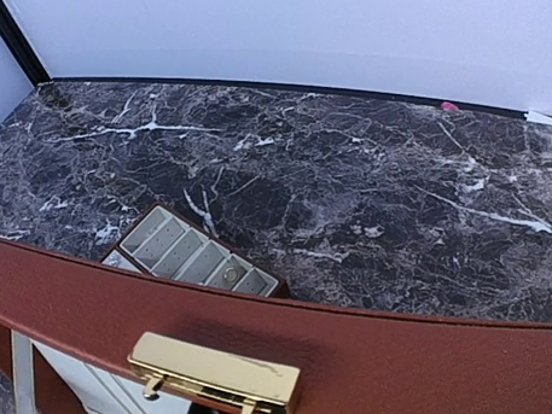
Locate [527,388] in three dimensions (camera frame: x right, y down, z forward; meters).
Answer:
(0.046, 0.033, 0.062)

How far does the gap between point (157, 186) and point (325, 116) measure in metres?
0.20

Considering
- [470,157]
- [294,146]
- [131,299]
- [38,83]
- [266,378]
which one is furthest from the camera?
[38,83]

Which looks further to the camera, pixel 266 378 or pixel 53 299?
pixel 53 299

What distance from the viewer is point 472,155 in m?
0.37

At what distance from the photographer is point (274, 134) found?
1.442 feet

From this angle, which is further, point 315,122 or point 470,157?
point 315,122

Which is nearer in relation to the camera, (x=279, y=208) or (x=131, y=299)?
(x=131, y=299)

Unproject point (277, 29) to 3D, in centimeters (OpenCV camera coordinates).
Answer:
(0.4, -20.7, 45.5)

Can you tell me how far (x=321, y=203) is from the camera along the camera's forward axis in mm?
371

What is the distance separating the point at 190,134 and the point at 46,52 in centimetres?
42.5

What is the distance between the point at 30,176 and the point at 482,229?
53.9 centimetres

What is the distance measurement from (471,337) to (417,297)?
0.790 ft

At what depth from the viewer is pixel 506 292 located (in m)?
0.28

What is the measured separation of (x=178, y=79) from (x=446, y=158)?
39.9cm

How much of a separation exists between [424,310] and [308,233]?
119 mm

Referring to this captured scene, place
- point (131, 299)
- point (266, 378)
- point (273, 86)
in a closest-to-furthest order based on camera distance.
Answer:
1. point (266, 378)
2. point (131, 299)
3. point (273, 86)

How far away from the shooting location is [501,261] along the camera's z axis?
299 millimetres

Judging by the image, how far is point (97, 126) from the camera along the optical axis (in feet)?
1.73

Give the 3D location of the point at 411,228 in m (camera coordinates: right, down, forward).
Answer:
(0.114, 0.019, 0.336)

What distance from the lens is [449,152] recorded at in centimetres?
37.6

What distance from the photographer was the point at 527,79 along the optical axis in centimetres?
37.5

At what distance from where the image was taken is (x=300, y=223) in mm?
364
